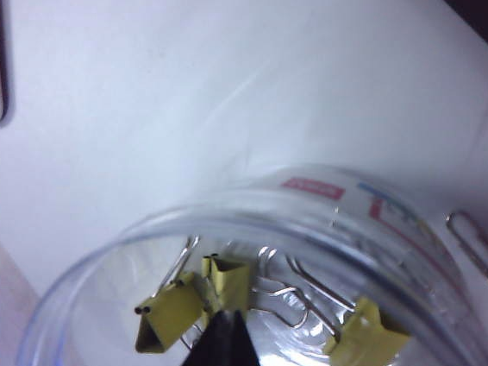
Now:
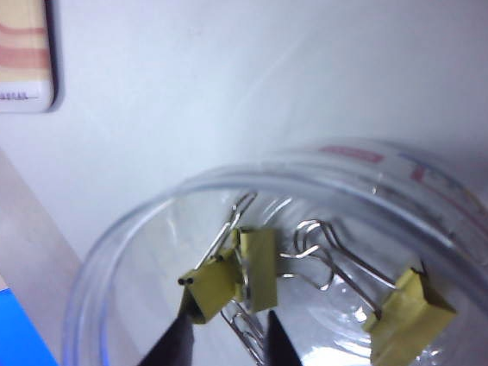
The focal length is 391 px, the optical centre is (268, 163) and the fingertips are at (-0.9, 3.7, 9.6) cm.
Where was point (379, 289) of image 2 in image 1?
[339, 312]
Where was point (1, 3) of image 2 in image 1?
out of view
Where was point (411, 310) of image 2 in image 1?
[368, 333]
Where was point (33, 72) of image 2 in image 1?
out of view
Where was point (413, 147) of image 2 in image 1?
[371, 174]
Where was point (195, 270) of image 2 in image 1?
[152, 298]
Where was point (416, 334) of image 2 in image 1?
[373, 356]
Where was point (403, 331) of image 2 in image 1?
[361, 353]
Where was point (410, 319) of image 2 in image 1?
[367, 342]
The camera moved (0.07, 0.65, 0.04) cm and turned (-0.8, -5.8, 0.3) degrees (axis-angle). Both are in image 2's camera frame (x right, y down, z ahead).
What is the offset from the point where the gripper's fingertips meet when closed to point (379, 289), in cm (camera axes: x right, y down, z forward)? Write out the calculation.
In image 1: (339, 312)
Lens distortion: small
Corrected for the turn = (339, 312) rotated by (0.8, 5.8, -0.3) degrees = (381, 309)
Shift in y = 309 - 289 = 20 px
Pixels from centre = 309 - 163 = 146 px
Depth = (focal length * move down - pixels from centre * move ahead) / shift = (391 * 0.65 - 146 * 0.04) / 20 = (254.15 - 5.84) / 20 = 248.31 / 20 = 12.4 cm
Right of the camera = (x - centre x) * depth / focal length = (379 - 268) * 12.4 / 391 = 3.5 cm
Down from the camera = (y - centre y) * depth / focal length = (289 - 163) * 12.4 / 391 = 4.0 cm
From the fingertips = (right, down, depth) - fingertips = (3.5, 4.0, 12.4) - (-0.9, 3.7, 9.6) = (4.4, 0.3, 2.8) cm
Between the fingers? no
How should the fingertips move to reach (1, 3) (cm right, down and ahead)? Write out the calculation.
In image 1: out of view, so can't triangulate
Estimated depth ≈ 16.7 cm
Right of the camera = (x - centre x) * depth / focal length = (1 - 268) * 16.7 / 391 = -11.4 cm
Down from the camera = (y - centre y) * depth / focal length = (3 - 163) * 16.7 / 391 = -6.8 cm
From the fingertips = (right, down, depth) - fingertips = (-11.4, -6.8, 16.7) - (-0.9, 3.7, 9.6) = (-10.5, -10.5, 7.1) cm
Between the fingers? no
